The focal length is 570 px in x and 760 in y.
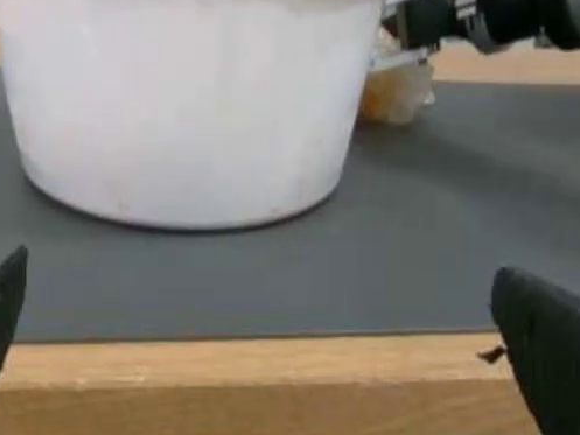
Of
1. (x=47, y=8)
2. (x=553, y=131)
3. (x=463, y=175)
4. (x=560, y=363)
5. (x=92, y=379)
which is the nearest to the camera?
(x=560, y=363)

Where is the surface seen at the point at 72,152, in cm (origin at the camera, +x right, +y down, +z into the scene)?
(-10.4, -2.4, 26.3)

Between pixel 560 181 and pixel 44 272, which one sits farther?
pixel 560 181

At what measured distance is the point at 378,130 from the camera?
1.518 ft

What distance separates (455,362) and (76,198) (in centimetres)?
18.3

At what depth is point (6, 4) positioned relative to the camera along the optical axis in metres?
0.25

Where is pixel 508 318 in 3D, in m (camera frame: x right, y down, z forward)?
(0.045, 0.016, 0.124)

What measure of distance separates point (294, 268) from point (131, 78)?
9.8 centimetres

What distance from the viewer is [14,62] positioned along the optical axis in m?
0.26

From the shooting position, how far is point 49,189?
280mm

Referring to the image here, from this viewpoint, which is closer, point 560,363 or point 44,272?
point 560,363

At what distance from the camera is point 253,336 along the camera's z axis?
0.22 m

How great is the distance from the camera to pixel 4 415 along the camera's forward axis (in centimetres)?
18.3

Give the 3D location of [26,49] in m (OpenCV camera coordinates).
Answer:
(-0.120, -0.058, 0.250)

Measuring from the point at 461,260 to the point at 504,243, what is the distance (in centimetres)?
3.4

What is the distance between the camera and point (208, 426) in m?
0.20

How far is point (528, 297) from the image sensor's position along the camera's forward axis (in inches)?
4.61

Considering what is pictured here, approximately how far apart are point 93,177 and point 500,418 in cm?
19.3

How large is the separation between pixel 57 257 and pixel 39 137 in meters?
0.05

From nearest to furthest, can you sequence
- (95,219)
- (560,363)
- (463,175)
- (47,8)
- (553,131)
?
(560,363) → (47,8) → (95,219) → (463,175) → (553,131)

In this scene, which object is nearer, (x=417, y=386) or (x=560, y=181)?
(x=417, y=386)

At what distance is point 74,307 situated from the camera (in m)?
0.22

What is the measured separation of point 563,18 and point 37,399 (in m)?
0.33
